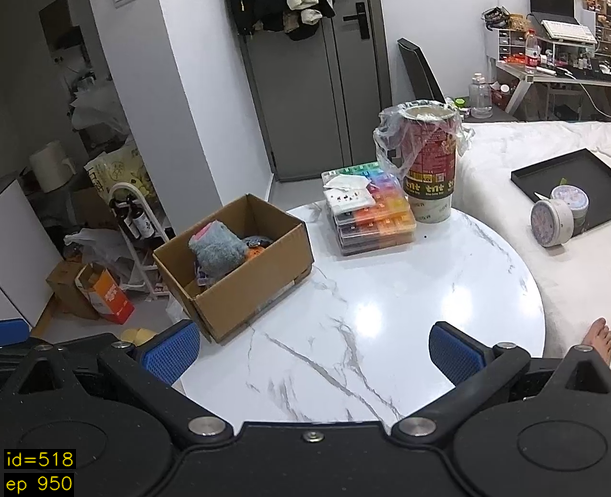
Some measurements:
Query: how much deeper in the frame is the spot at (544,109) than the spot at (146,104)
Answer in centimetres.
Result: 61.5
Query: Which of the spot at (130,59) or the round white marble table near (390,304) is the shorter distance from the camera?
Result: round white marble table near (390,304)
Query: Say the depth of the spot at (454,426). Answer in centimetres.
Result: 5.7
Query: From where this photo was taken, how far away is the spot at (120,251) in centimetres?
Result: 150.2
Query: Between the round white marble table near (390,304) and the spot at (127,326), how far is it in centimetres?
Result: 143.3
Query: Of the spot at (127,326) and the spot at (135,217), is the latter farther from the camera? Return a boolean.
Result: false
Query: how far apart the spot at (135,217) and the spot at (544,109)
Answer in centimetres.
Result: 224.4
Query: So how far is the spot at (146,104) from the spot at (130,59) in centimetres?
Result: 17.1
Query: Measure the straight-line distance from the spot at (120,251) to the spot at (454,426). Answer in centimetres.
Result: 169.6
